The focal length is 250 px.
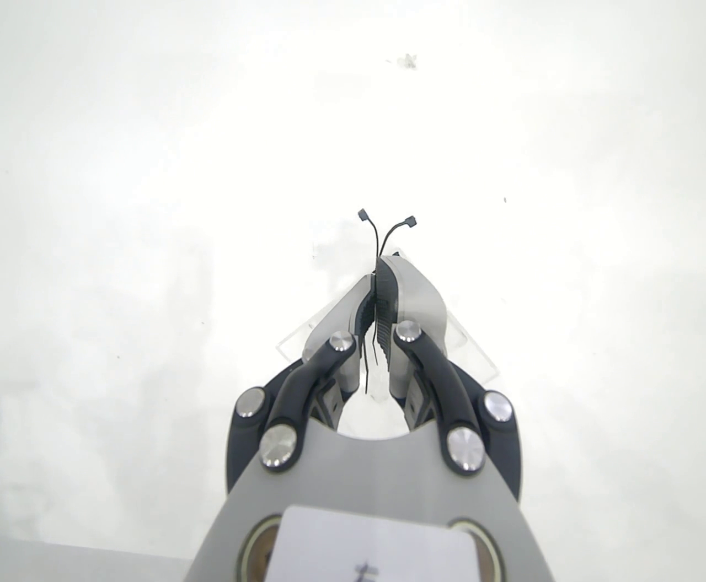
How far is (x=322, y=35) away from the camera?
0.493 ft

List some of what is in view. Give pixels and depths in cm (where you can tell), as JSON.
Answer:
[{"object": "clear plastic plate", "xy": [469, 344]}, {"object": "white table", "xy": [164, 165], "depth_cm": 16.9}]

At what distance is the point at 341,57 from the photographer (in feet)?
0.497

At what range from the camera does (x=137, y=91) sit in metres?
0.162

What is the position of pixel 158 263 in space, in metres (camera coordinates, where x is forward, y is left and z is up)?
(0.180, 0.158, 0.006)

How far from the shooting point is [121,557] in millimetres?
227

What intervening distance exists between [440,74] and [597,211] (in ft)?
0.427

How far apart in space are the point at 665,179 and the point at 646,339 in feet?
0.342

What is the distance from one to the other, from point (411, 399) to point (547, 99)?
18.6 centimetres

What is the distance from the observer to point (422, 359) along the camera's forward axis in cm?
7.9

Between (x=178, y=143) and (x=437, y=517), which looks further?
(x=178, y=143)

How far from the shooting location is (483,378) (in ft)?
0.586

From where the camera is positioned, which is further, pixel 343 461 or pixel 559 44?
pixel 559 44

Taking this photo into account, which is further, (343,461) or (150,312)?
(150,312)

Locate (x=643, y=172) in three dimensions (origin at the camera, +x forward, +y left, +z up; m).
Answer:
(0.152, -0.166, 0.061)

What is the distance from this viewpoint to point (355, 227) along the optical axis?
0.167m

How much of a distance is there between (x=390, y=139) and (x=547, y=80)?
98mm

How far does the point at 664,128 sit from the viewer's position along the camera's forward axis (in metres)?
0.147
